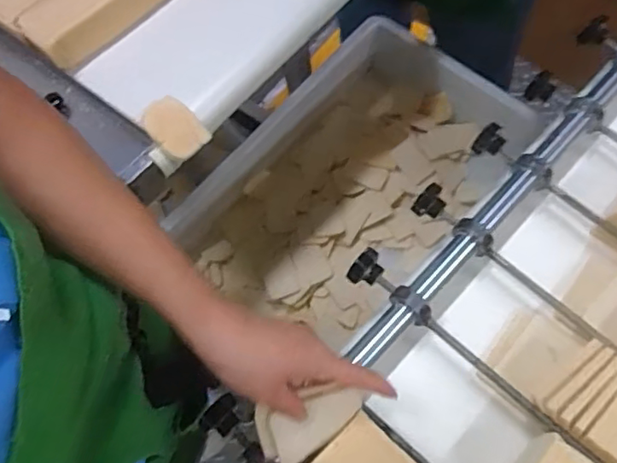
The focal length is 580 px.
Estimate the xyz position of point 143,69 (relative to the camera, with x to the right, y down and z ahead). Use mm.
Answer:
(-212, -208, 733)

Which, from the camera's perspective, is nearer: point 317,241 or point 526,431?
point 526,431

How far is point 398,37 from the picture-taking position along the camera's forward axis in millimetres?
1072

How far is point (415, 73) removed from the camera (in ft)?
3.590

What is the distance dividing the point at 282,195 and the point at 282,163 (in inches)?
2.62

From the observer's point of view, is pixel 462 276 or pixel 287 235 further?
pixel 287 235

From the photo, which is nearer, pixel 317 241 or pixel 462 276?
pixel 462 276

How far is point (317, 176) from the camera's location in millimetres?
1085

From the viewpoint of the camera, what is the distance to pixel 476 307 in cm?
56.4

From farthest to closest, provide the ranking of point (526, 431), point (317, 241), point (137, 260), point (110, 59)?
point (317, 241) → point (110, 59) → point (526, 431) → point (137, 260)

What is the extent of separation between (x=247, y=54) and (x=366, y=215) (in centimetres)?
41.0

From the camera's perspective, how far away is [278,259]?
3.344ft

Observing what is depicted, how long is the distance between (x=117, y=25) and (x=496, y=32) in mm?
677

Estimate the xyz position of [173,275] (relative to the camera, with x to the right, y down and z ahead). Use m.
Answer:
(-0.087, 0.028, 0.373)

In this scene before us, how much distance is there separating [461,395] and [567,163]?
0.269 m

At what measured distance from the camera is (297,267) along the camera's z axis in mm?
1014

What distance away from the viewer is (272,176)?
3.600 feet

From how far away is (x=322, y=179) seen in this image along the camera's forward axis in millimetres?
1080

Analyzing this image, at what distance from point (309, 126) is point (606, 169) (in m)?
0.590

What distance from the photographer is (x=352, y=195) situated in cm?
104.9

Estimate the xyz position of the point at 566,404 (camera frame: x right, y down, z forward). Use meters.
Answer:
(0.205, 0.138, 0.479)

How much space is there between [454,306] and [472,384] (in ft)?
0.239

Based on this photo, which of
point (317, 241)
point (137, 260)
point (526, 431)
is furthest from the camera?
point (317, 241)
